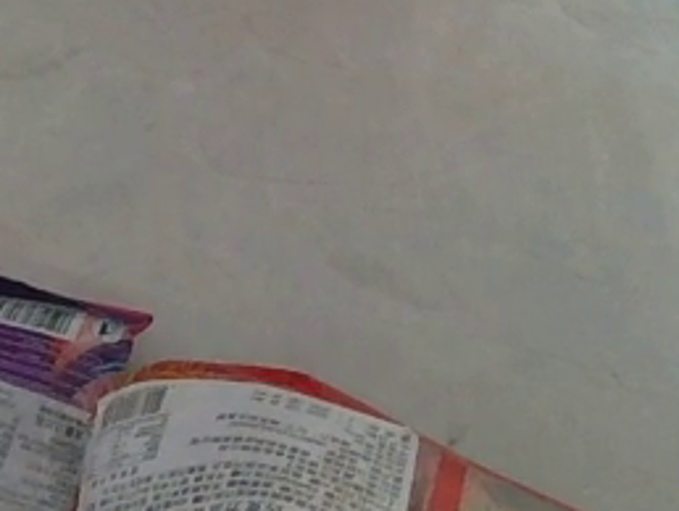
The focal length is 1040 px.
> Estimate the distance between the camera and the point at [509, 133]. Report lengths in cm.
43.2 cm.
> What's the straight distance from the point at [480, 420] over to the point at [609, 341], in cm?
5.5 cm.
> Would you say the point at [609, 341] sits under 20 cm away from the camera? Return a boolean.
False
> What is the depth value of the point at [190, 225], in cm?
40.2 cm.
> Which is the more faraway one, the point at [493, 509] or the point at [398, 414]?
The point at [398, 414].
> Is the point at [480, 420] out past 30 cm from the camera? Return a boolean.
True
